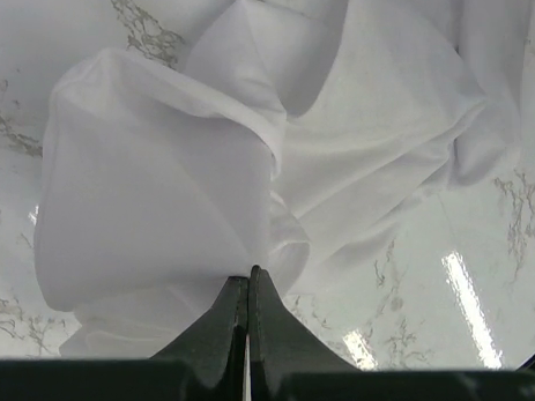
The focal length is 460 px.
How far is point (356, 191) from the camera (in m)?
0.335
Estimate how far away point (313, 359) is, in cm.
7.9
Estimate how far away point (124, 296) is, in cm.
19.2
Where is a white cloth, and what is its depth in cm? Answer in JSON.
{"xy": [151, 169], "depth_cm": 19.2}
